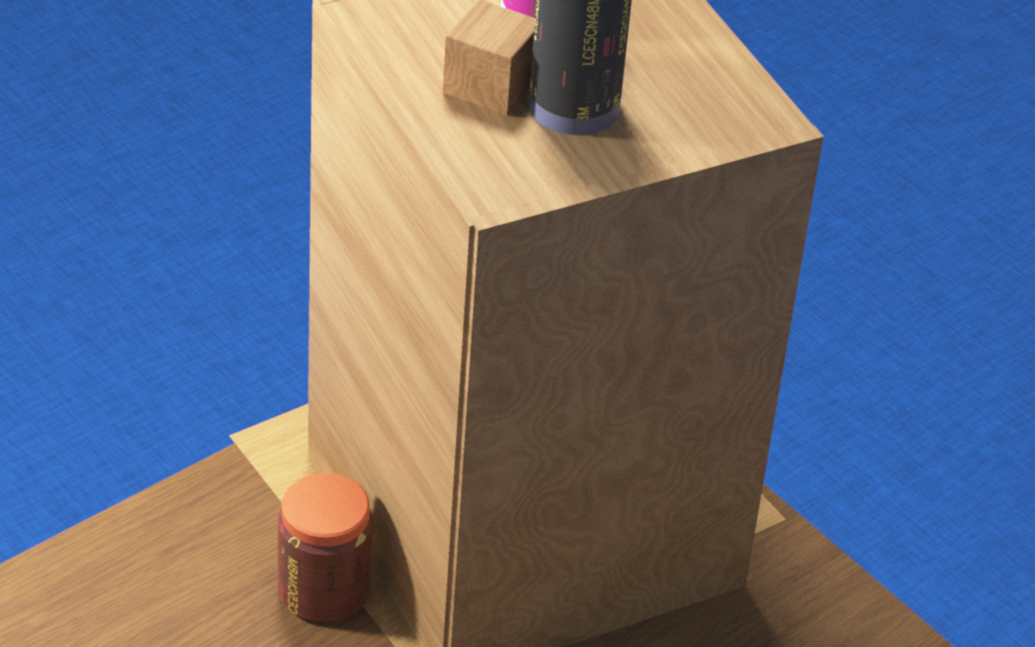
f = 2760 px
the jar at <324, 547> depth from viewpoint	7.3 feet
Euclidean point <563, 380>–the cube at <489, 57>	0.8 feet
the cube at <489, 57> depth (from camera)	6.5 feet
